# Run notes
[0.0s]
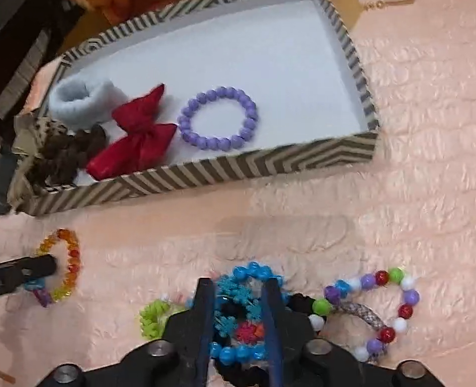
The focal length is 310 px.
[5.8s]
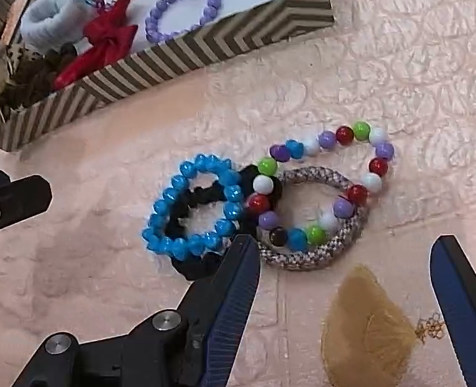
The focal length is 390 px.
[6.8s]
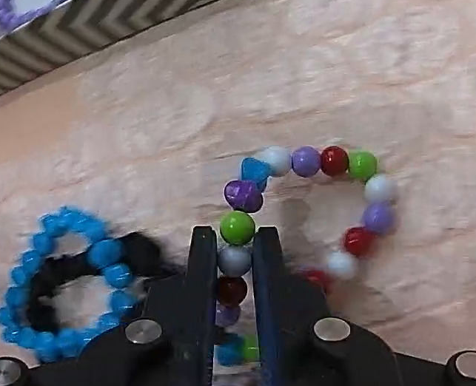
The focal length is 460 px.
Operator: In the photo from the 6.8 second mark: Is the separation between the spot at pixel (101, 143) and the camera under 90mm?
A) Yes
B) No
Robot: B
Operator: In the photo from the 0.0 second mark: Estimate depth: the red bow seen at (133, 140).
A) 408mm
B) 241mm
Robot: B
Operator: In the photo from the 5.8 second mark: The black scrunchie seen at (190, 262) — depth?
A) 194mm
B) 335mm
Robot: A
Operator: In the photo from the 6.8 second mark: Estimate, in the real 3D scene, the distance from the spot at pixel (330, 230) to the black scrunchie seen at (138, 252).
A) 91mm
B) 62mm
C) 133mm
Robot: B
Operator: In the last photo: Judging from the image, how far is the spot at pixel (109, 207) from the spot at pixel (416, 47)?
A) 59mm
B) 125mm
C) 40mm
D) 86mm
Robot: B
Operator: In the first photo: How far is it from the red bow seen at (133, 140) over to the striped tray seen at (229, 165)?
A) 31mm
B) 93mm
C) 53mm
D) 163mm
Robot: B
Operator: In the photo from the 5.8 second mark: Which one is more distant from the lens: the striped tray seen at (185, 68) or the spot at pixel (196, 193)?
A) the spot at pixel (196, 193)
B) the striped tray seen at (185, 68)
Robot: B
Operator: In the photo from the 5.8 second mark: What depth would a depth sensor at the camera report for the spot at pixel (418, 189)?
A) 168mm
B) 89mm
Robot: A
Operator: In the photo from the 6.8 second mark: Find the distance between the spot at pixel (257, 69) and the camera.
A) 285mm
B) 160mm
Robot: B
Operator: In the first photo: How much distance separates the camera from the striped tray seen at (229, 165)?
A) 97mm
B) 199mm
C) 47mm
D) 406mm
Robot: B
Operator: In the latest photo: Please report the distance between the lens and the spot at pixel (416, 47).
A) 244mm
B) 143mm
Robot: B
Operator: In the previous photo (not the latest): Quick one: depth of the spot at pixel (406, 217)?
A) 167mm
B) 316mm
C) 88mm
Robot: A
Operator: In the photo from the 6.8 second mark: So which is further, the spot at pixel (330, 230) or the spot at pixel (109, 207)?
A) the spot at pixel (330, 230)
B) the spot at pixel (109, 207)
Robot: B
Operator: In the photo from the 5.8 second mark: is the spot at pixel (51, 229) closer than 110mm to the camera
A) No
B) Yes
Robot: A
